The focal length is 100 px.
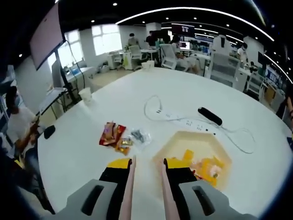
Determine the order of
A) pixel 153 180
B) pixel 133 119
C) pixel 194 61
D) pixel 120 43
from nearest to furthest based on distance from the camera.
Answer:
pixel 153 180
pixel 133 119
pixel 194 61
pixel 120 43

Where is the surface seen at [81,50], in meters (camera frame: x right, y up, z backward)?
(-2.953, 2.785, -2.886)

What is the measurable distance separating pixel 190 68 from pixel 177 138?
1982mm

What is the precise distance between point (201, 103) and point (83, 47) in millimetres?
4932

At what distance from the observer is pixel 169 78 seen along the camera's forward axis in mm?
642

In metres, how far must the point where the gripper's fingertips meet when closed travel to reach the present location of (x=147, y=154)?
0.141

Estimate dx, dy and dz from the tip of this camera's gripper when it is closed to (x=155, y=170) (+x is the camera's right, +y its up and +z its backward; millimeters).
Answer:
(9, -89, -90)

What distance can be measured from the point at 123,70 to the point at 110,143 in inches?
154.83

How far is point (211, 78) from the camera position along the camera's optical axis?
116.0cm

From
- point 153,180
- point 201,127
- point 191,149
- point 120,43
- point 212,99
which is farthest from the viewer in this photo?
point 120,43

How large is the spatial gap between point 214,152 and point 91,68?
89.27 inches

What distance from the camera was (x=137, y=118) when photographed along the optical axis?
1.205 feet

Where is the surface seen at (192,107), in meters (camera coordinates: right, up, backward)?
(0.192, 0.024, -0.389)

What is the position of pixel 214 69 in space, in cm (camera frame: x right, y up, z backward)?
(95.2, 63.3, -104.5)

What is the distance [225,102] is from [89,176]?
670mm

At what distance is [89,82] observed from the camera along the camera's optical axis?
6.475 ft

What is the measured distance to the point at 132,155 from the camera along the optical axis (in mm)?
255

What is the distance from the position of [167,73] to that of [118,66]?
397.4 centimetres

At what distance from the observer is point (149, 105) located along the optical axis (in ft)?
1.398

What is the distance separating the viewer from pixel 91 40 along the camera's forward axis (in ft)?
9.659

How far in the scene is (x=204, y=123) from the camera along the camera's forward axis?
1.037 ft

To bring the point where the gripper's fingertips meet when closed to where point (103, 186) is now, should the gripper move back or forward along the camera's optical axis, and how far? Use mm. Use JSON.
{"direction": "back", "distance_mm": 81}

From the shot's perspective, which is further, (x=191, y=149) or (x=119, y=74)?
(x=119, y=74)

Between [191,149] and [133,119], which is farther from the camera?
[133,119]

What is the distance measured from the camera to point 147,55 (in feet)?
10.114

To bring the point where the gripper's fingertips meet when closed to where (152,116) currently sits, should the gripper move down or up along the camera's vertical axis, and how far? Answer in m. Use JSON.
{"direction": "up", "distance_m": 0.045}

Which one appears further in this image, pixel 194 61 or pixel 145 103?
pixel 194 61
